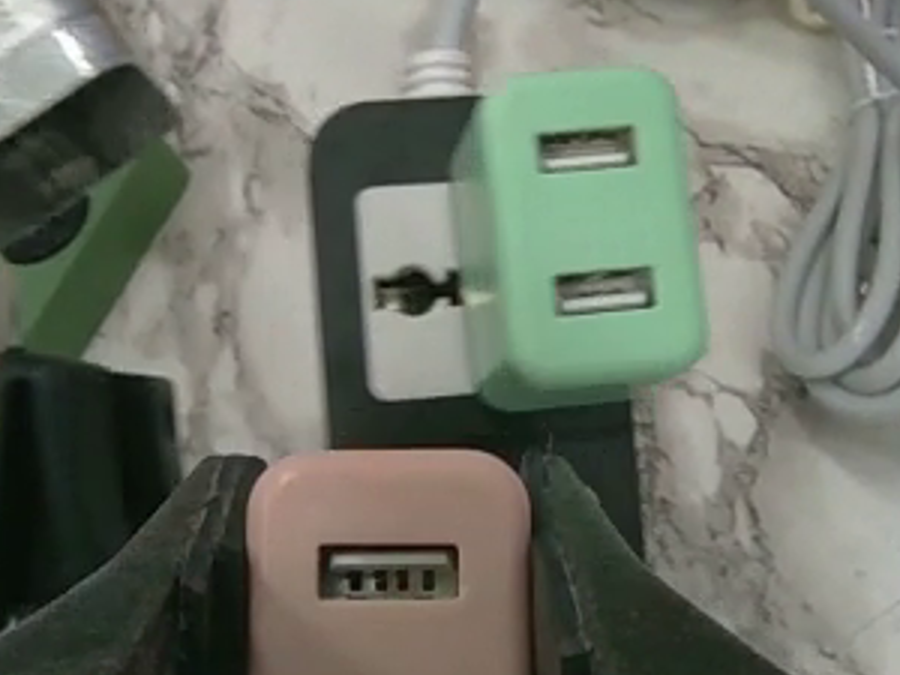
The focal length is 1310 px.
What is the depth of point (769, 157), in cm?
40.5
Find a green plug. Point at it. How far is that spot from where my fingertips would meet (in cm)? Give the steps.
Where the fingertips would meet: at (396, 486), depth ~ 14.9 cm
Green plug: at (571, 178), depth ~ 15.9 cm
Forward = object depth - fingertip depth = 15.9 - 14.9 = 1.0 cm
Right of the fingertips ~ 2.1 cm
Down from the fingertips ~ -3.6 cm
Total distance = sqrt(forward**2 + right**2 + down**2) = sqrt(1.0**2 + 2.1**2 + (-3.6)**2) = 4.3 cm
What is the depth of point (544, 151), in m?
0.163
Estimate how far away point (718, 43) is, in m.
0.432
